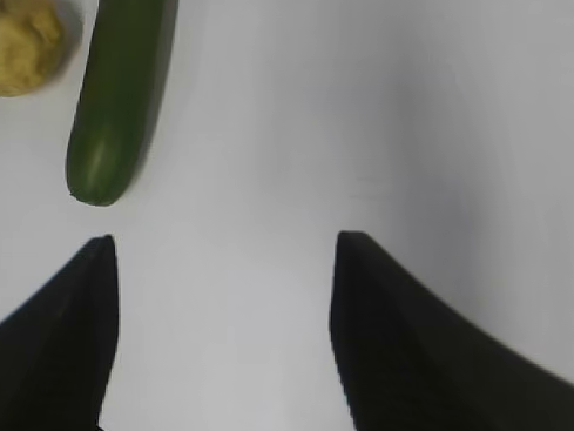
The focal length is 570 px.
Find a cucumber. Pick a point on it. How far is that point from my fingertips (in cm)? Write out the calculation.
Where the fingertips would meet: pixel (223, 274), depth ~ 12.1 cm
Cucumber: pixel (119, 58), depth ~ 32.7 cm
Forward = object depth - fingertip depth = 32.7 - 12.1 = 20.6 cm
Right of the fingertips ~ -6.1 cm
Down from the fingertips ~ -8.0 cm
Distance = sqrt(forward**2 + right**2 + down**2) = sqrt(20.6**2 + (-6.1)**2 + (-8.0)**2) = 22.9 cm
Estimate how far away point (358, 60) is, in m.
0.345
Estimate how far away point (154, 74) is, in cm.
33.9
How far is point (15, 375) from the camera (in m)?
0.071
